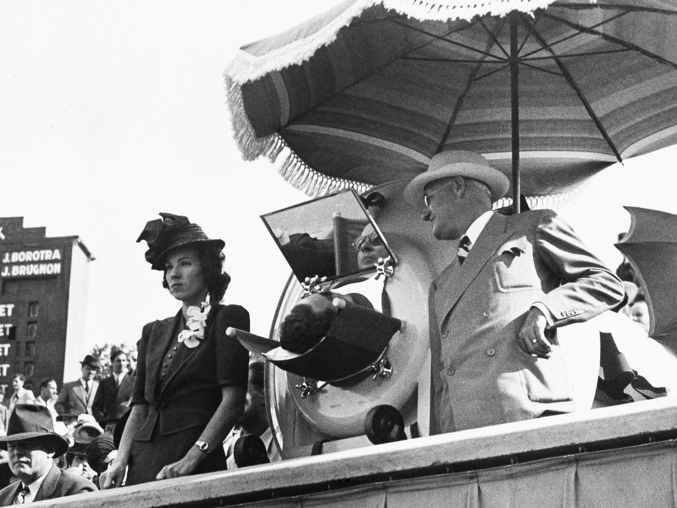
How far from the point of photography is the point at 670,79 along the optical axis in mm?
6814

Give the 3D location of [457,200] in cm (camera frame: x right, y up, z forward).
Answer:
(52, 23, 592)

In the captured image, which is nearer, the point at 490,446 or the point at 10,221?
the point at 490,446

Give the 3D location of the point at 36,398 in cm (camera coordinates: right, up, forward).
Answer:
(-379, -182, 1719)

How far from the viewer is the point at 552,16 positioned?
22.3 ft

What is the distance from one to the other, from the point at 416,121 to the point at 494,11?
2.03 m

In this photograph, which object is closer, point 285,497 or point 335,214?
point 285,497

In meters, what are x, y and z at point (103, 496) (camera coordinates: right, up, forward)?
(-1.02, -1.05, 5.91)

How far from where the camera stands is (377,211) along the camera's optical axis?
22.4ft

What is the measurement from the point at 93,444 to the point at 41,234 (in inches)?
1046

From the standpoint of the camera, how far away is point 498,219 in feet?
18.6

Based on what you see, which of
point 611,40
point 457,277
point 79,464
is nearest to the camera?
point 457,277

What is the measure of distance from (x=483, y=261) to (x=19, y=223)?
31689 mm

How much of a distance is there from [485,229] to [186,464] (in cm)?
166

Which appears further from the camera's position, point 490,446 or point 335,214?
point 335,214

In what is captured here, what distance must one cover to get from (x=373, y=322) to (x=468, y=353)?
674 mm

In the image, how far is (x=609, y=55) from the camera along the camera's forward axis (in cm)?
693

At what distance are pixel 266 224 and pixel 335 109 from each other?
1000 millimetres

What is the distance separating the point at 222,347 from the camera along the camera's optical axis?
20.5ft

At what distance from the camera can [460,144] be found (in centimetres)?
763

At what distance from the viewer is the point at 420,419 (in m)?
5.99

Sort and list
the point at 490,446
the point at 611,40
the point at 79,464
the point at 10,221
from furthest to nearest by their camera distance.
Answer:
the point at 10,221, the point at 79,464, the point at 611,40, the point at 490,446

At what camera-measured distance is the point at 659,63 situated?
676 centimetres
